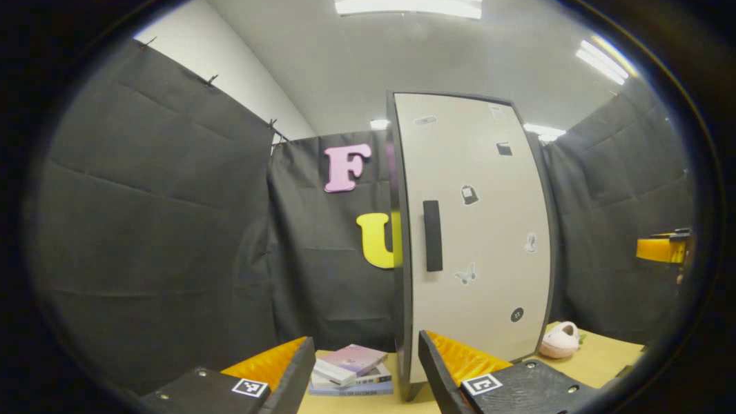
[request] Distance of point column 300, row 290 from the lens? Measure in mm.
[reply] About 968 mm
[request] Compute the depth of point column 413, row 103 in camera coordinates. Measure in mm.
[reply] About 528 mm
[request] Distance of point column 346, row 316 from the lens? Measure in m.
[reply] About 0.912 m
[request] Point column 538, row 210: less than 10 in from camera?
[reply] No
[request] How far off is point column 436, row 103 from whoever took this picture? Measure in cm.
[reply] About 52.7 cm
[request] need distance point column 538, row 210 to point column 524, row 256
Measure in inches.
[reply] About 5.3 in
